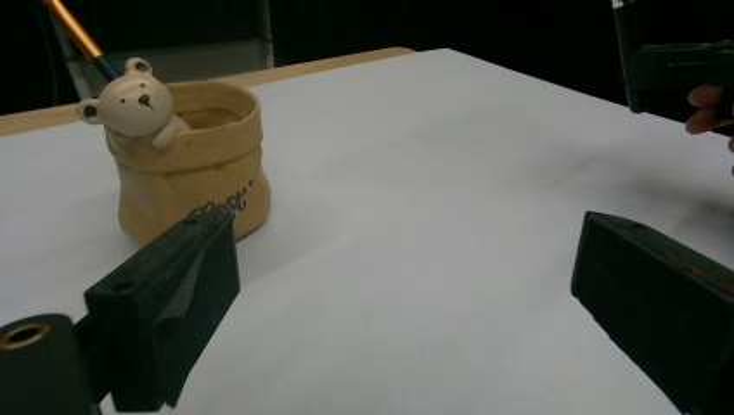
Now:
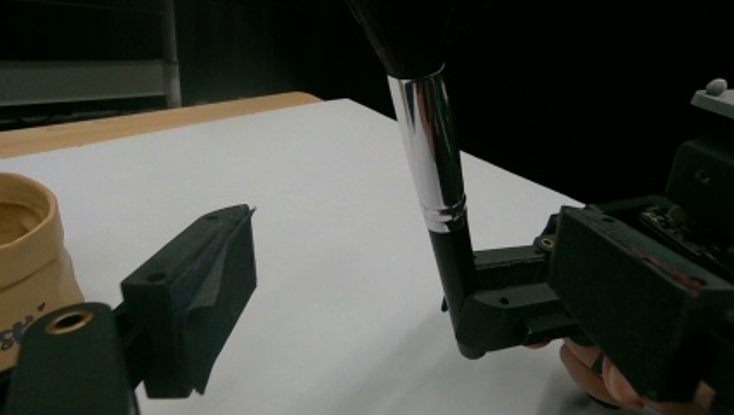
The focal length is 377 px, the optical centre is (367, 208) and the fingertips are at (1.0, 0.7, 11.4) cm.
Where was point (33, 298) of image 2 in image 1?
[246, 174]
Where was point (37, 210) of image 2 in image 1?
[239, 111]
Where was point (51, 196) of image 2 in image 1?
[255, 97]
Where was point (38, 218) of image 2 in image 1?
[239, 117]
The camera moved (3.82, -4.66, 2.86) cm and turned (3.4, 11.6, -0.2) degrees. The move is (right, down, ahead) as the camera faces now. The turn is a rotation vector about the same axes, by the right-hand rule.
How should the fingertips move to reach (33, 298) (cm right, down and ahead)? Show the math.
Same point in image 1: (246, 174)
Lens distortion: small
Without the rotation = (246, 174) rotated by (-3.4, -11.6, 0.2) degrees = (155, 194)
Shift in x = 155 - 33 = 122 px
Pixels from centre = 155 - 367 = -212 px
Depth = (focal length · move right - pixels from centre · move ahead) / shift = (377 · 3.82 - (-212) · 2.86) / 122 = (1440.14 - (-606.32)) / 122 = 2046.46 / 122 = 16.8 cm
Right of the camera = (x - centre x) · depth / focal length = (33 - 367) · 16.8 / 377 = -14.9 cm
Down from the camera = (y - centre y) · depth / focal length = (298 - 208) · 16.8 / 377 = 4.0 cm
From the fingertips = (right, down, depth) - fingertips = (-14.9, 4.0, 16.8) - (1.0, 0.7, 11.4) = (-15.9, 3.3, 5.4) cm
Between the fingers? no
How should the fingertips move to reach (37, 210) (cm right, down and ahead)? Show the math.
Same point in image 1: (239, 111)
Lens distortion: small
Without the rotation = (239, 111) rotated by (-3.4, -11.6, 0.2) degrees = (149, 126)
Shift in x = 149 - 37 = 112 px
Pixels from centre = 149 - 367 = -218 px
Depth = (focal length · move right - pixels from centre · move ahead) / shift = (377 · 3.82 - (-218) · 2.86) / 112 = (1440.14 - (-623.48)) / 112 = 2063.62 / 112 = 18.4 cm
Right of the camera ≈ -16.3 cm
Down from the camera ≈ 0.1 cm
From the fingertips = (right, down, depth) - fingertips = (-16.3, 0.1, 18.4) - (1.0, 0.7, 11.4) = (-17.3, -0.6, 7.0) cm
Between the fingers? no
